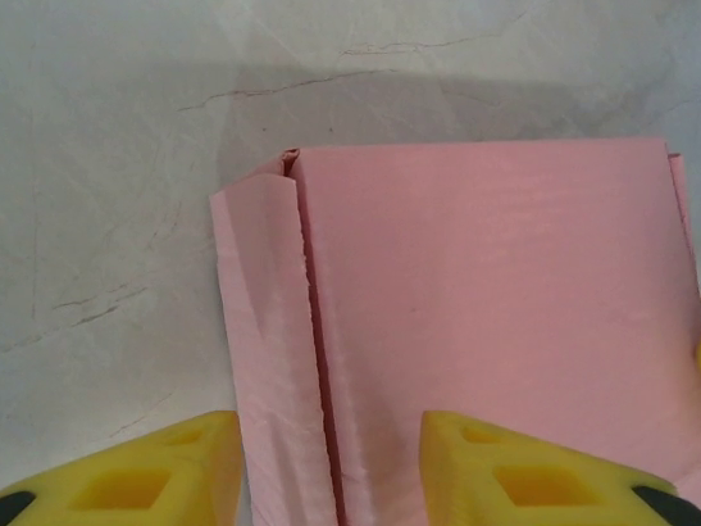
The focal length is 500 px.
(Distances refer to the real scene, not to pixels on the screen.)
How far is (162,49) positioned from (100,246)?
5.2 cm

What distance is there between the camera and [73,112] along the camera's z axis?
111mm

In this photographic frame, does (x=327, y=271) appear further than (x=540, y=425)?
No

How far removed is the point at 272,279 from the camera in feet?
0.32

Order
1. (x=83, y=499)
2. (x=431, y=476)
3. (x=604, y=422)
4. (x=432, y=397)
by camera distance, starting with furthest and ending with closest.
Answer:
(x=604, y=422), (x=432, y=397), (x=431, y=476), (x=83, y=499)

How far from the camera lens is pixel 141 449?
74 mm

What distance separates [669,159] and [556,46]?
68 mm

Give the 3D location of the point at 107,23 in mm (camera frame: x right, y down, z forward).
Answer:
(-58, -57, 115)

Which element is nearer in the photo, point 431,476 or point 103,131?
point 431,476

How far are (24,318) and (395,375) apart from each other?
8.1 cm

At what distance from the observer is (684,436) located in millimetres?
163

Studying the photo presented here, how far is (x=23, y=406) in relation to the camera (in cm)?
10.5

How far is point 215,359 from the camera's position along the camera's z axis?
12.8 cm

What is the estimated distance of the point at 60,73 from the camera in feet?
0.36

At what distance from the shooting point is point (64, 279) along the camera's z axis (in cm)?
11.0

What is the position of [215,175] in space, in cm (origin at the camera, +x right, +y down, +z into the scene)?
(-3.5, -2.3, 12.9)

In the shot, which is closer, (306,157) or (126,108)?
(306,157)

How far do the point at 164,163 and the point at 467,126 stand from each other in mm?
107

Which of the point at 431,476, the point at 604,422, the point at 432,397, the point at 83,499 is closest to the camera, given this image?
the point at 83,499

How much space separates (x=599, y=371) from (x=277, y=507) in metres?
0.09

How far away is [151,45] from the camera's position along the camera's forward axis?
0.12 metres

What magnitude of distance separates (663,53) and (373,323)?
0.24 m

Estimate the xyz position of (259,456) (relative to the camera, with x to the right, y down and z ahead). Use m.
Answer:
(-0.022, 0.046, 0.120)
